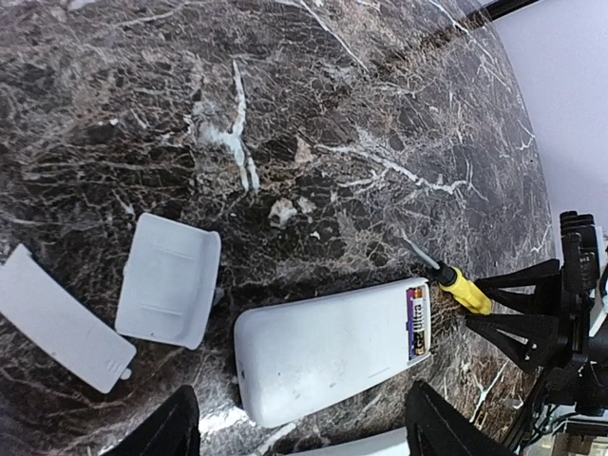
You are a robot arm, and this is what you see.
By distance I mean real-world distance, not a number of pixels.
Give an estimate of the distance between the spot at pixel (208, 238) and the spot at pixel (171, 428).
About 0.078 m
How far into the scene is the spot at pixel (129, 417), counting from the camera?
About 0.106 m
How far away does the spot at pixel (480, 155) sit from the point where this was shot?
About 0.307 m
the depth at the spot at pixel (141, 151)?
About 0.123 m
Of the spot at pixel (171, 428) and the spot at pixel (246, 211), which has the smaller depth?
The spot at pixel (171, 428)
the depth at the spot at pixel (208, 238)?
About 0.132 m
